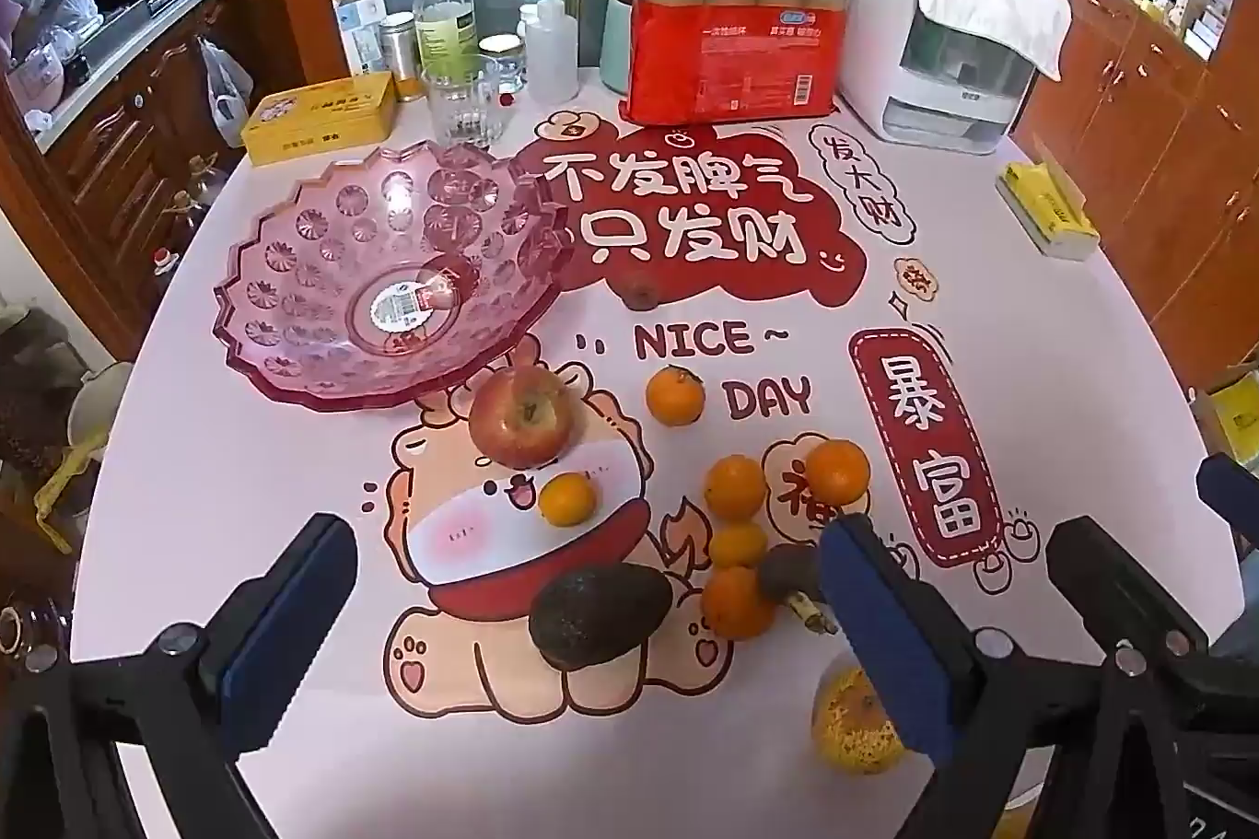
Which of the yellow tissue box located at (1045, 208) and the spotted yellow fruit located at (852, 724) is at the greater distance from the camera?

The yellow tissue box.

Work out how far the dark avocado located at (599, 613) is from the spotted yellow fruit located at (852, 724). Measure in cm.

Approximately 15.3 cm.

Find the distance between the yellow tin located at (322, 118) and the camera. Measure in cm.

Approximately 55.8 cm.

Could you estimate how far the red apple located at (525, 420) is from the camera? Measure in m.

Approximately 0.334 m.

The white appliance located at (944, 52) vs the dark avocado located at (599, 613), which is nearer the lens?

The dark avocado.

